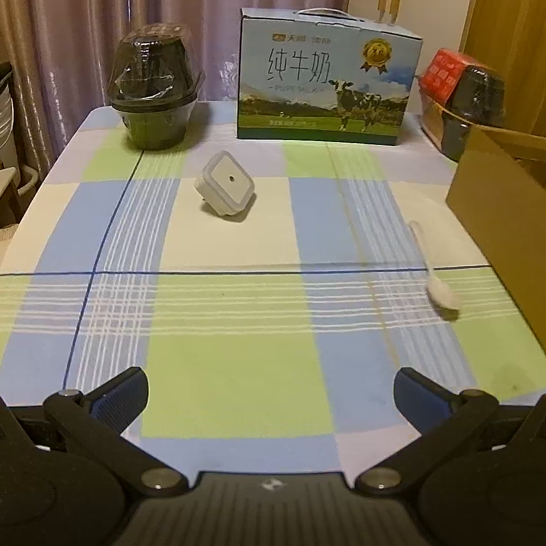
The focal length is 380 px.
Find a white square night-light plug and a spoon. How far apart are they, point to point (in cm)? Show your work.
White square night-light plug: pixel (224, 183), depth: about 40.8 cm
Spoon: pixel (439, 292), depth: about 36.6 cm
Offset across the image: about 25.9 cm
Depth offset = 40.8 - 36.6 = 4.2 cm
Total distance = sqrt(offset across the image^2 + depth offset^2) = sqrt(25.9^2 + 4.2^2) = 26.2 cm
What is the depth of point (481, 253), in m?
0.430
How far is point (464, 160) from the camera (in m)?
0.435
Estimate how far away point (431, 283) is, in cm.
37.7
